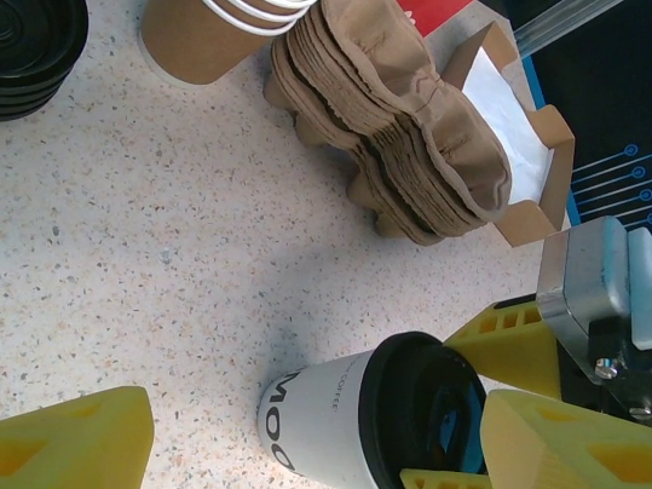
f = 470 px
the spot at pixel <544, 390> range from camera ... 0.246 m
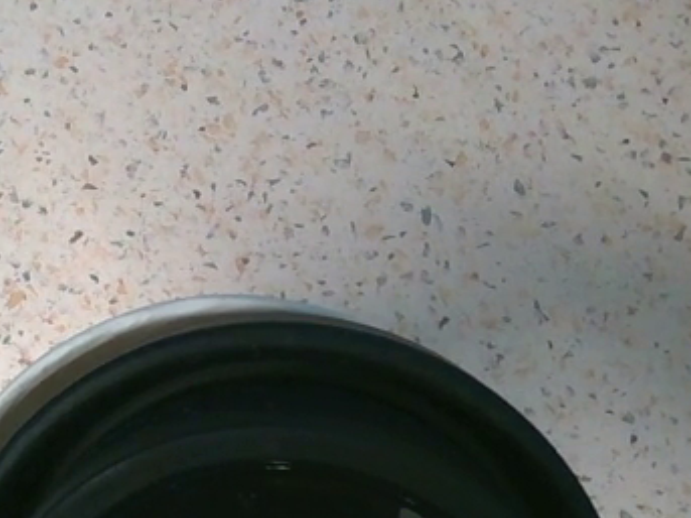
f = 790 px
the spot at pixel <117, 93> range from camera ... 0.222 m
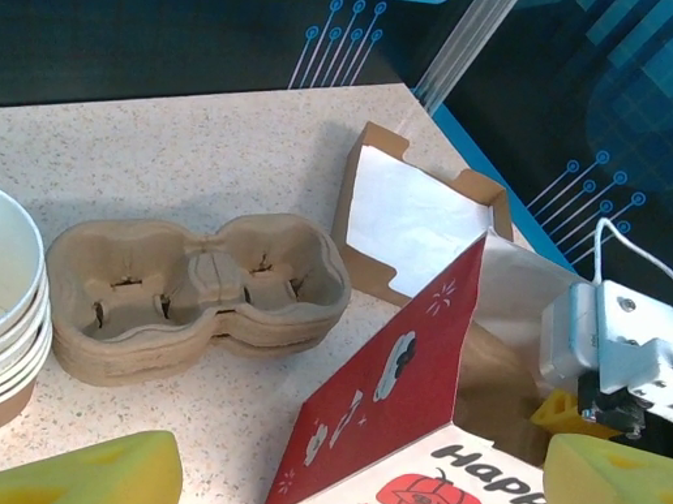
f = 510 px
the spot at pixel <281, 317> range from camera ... 0.366 m
